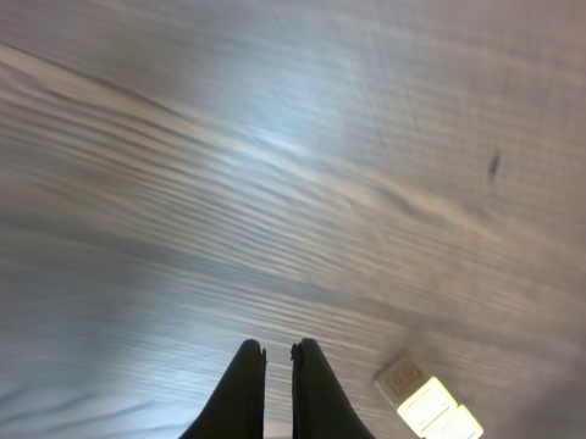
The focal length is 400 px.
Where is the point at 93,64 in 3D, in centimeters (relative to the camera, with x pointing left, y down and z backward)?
(9.3, -7.2, -17.9)

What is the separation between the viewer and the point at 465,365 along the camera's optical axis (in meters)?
0.276

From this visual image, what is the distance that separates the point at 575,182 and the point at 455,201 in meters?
0.090

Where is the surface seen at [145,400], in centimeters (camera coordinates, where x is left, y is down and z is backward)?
(8.4, 10.3, -22.1)

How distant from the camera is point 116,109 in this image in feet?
0.610

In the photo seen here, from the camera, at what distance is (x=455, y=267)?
256 mm

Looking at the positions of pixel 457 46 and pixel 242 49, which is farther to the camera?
pixel 457 46

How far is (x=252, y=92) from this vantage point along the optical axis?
0.658 feet

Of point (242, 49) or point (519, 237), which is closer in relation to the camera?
point (242, 49)

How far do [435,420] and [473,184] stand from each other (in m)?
0.143

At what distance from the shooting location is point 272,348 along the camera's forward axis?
0.770 feet

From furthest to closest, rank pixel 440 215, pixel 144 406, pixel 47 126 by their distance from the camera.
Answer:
pixel 440 215
pixel 144 406
pixel 47 126

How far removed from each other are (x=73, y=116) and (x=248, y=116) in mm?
83

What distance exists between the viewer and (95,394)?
0.697 feet

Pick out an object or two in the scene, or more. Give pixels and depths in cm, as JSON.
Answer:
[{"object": "blocks", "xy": [432, 404], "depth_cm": 23.5}]

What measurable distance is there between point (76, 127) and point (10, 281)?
8.4cm

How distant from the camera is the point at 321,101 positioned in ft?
0.693

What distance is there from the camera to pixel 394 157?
22.9 cm
